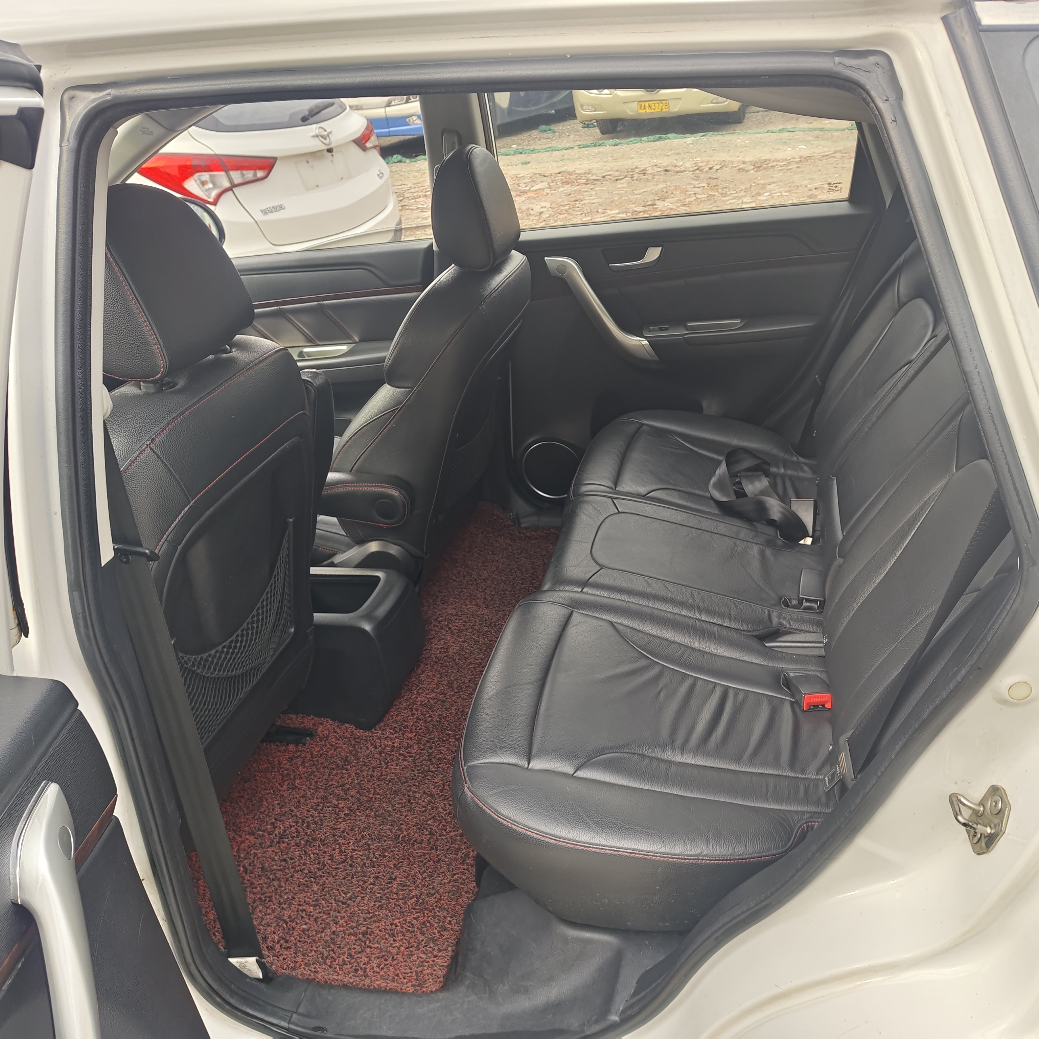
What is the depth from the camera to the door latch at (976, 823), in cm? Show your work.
Edge pixels: (990, 785), (990, 851)
True span across the line of sight ≈ 5.4 cm
Apparent span = 851 - 785 = 66 px
Focal length ≈ 920 px
Distance = focal length · true span / apparent span = 920 · 5.4 / 66 = 75.3 cm
